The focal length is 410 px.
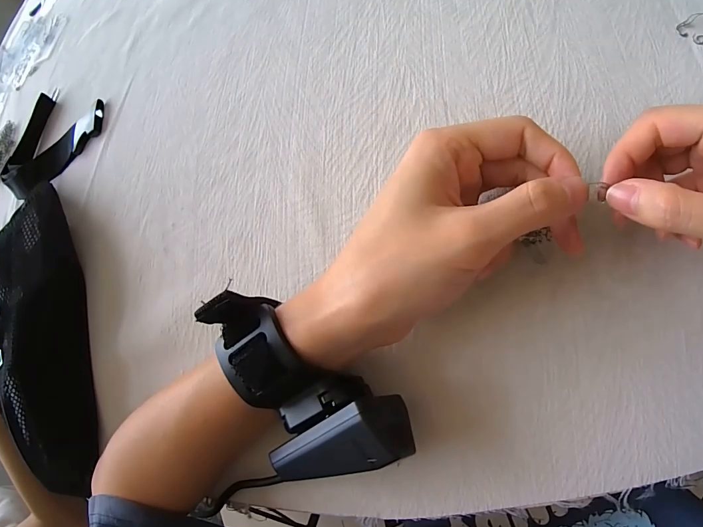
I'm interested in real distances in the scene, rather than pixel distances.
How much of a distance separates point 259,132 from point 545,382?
0.720 feet

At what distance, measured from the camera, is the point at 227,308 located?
0.559 ft

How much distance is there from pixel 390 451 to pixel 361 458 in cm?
1.4

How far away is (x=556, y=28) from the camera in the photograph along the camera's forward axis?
0.20 m

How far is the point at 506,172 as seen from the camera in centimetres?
16.2

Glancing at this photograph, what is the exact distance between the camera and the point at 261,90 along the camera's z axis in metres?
0.26

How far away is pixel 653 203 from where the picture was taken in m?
0.11

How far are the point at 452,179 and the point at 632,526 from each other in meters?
0.30

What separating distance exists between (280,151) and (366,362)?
0.13 meters

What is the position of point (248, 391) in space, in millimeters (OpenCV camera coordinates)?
(-46, 52, 163)

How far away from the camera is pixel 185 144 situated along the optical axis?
270 millimetres

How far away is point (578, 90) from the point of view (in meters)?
0.19

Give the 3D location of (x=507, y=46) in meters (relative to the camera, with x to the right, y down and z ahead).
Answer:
(0.083, -0.129, 0.203)

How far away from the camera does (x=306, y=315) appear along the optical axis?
155mm

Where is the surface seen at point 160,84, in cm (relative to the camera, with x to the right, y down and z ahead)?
(-17.3, -14.2, 29.6)

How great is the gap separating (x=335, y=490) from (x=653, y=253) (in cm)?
21.2

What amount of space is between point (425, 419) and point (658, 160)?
6.59 inches

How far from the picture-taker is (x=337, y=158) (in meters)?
0.23
